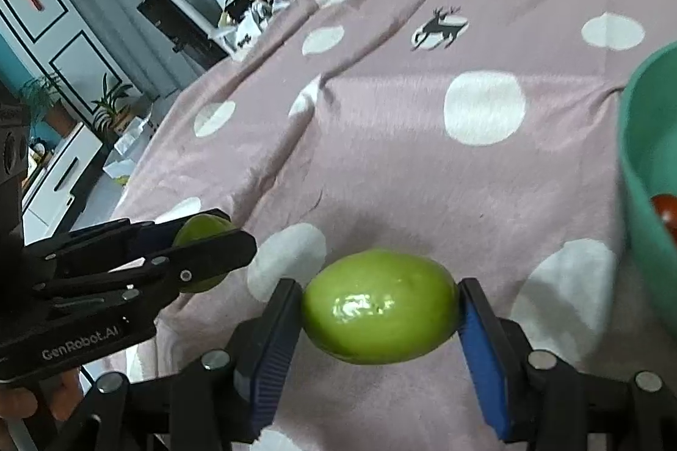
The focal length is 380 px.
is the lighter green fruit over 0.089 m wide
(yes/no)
no

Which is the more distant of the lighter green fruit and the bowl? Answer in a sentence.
Out of the lighter green fruit and the bowl, the one further from the camera is the bowl.

